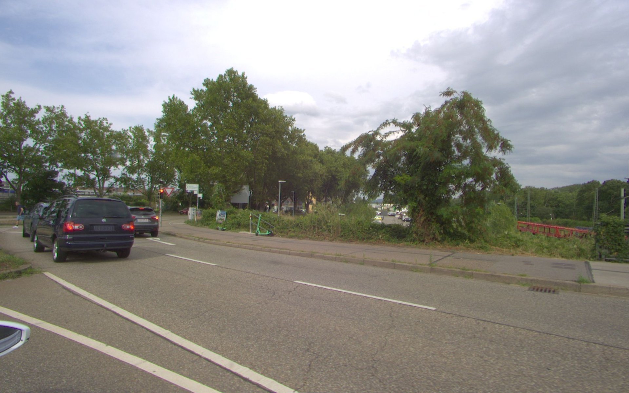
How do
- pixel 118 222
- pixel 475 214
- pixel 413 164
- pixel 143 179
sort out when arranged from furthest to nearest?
pixel 143 179
pixel 413 164
pixel 475 214
pixel 118 222

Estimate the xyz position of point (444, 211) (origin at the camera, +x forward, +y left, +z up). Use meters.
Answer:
(11.89, -4.77, -0.31)

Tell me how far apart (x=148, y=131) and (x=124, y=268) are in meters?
66.0

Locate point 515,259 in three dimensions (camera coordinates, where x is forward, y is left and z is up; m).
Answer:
(9.31, -5.82, -1.59)

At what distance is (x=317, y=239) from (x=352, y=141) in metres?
4.60

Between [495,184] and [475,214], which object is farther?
[475,214]

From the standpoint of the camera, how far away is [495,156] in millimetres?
11734

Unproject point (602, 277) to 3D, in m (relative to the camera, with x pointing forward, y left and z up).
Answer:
(7.01, -6.27, -1.57)

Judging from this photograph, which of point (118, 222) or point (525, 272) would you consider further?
point (118, 222)

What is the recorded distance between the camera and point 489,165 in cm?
1065

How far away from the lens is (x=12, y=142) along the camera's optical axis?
39289 mm

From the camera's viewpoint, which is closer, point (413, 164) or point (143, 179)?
point (413, 164)

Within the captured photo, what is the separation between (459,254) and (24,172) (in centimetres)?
5482

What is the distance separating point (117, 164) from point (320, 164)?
127 ft

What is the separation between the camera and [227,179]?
4784 centimetres

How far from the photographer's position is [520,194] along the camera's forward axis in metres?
10.9

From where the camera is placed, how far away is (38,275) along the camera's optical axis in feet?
21.8

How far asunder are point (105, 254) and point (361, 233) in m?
9.72

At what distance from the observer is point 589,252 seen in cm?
1069

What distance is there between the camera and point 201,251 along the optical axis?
11556 millimetres

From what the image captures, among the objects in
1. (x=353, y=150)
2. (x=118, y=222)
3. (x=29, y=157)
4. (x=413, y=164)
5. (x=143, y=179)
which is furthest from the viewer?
(x=143, y=179)

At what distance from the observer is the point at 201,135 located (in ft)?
142

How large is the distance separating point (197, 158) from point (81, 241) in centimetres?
3380
